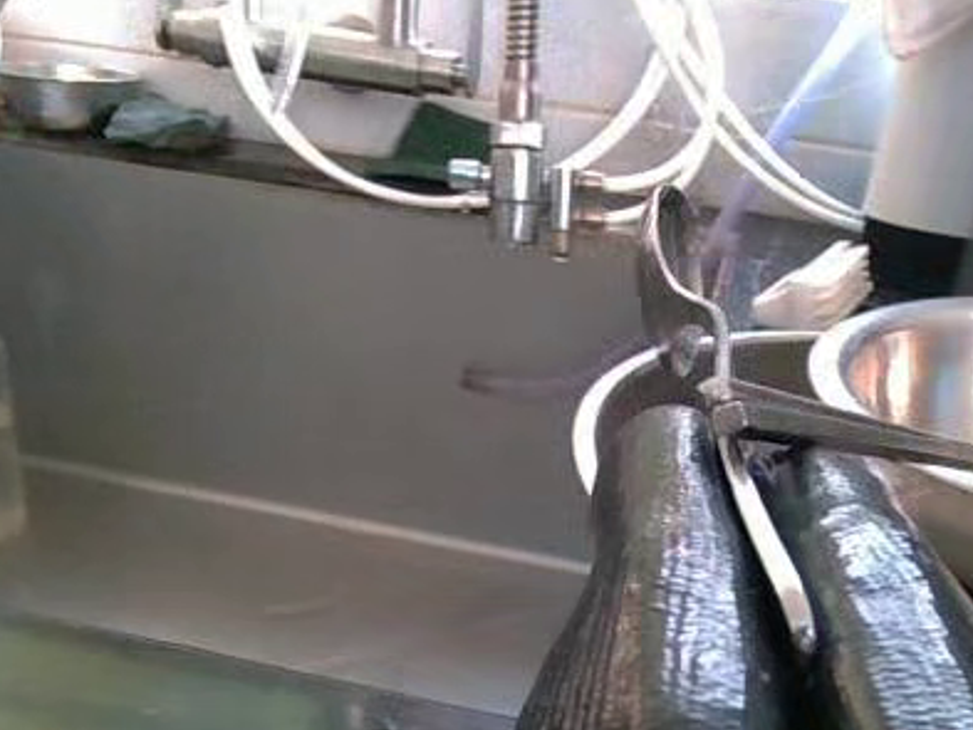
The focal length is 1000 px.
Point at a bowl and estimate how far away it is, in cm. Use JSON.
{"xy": [65, 97], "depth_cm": 57.5}
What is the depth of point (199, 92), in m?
0.590
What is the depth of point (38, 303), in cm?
61.3
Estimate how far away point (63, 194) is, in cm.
58.3
